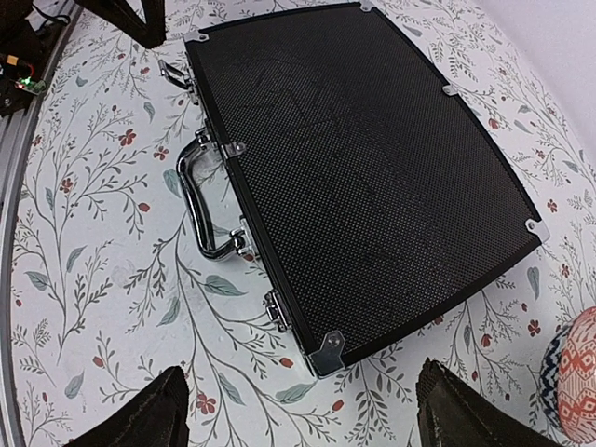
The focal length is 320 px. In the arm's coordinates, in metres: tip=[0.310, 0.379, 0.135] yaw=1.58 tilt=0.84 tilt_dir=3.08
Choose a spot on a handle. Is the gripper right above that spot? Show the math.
Handle: pixel (199, 146)
Spot straight below the gripper: (290, 364)
Offset right in the picture ≈ -0.072 m
Offset up in the picture ≈ 0.165 m
Picture right, in the arm's axes = (cos(yaw), sin(yaw)) = (cos(1.58), sin(1.58)) = (-0.009, 1.000)
Picture up, in the arm's axes = (-sin(yaw), cos(yaw)) = (-1.000, -0.009)
Move = offset right × picture right + offset up × picture up = -0.072 × (-0.009, 1.000) + 0.165 × (-1.000, -0.009) = (-0.164, -0.073) m
Target = tip + move = (0.310, 0.379) + (-0.164, -0.073) = (0.146, 0.306) m
Length of the move = √((-0.164)² + (-0.073)²) = 0.180 m
Lined up (within 0.02 m)? 0.180 ≥ 0.02, so no
